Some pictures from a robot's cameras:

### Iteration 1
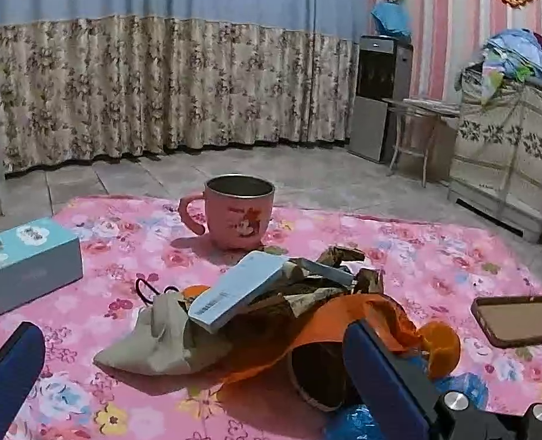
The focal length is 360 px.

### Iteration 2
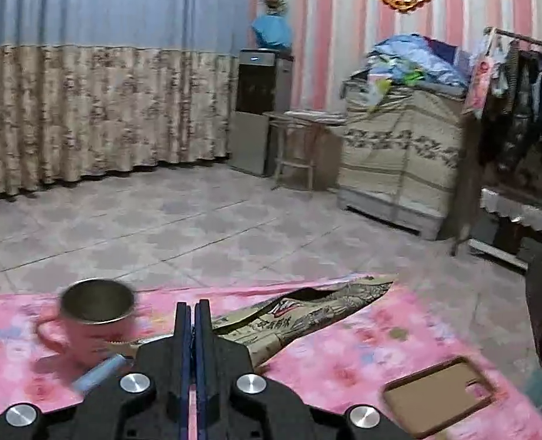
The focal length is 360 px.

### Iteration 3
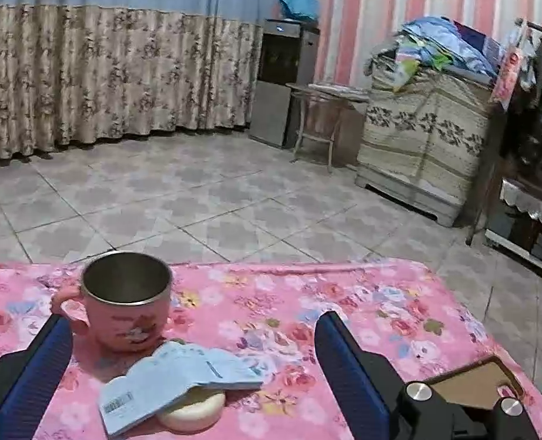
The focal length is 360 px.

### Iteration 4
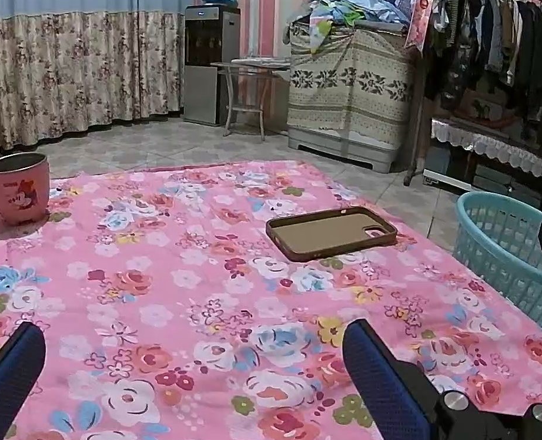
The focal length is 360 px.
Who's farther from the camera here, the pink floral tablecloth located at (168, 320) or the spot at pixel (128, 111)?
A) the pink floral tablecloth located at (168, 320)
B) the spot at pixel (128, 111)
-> B
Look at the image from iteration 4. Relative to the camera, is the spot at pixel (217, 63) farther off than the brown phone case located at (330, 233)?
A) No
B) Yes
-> B
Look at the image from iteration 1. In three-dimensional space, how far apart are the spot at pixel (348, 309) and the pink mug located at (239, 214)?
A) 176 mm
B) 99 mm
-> A
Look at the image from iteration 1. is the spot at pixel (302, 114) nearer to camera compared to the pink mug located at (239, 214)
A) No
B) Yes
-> A
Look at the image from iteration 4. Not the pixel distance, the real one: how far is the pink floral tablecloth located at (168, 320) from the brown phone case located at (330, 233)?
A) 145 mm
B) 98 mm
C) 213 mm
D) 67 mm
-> C
